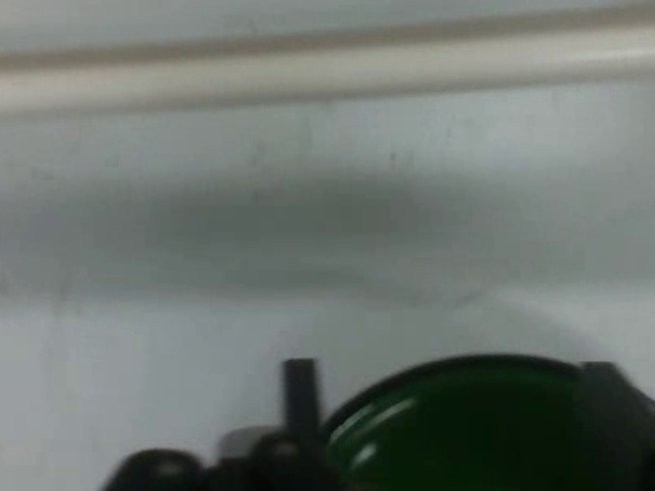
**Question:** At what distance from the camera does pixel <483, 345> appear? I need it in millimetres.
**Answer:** Depth: 363 mm.

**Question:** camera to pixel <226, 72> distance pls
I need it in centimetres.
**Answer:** Somewhere near 26.1 cm.

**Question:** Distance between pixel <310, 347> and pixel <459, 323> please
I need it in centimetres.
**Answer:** approx 5.6 cm

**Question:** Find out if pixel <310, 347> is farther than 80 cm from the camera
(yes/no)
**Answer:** No.

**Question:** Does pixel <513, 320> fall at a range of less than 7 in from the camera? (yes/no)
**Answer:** No.

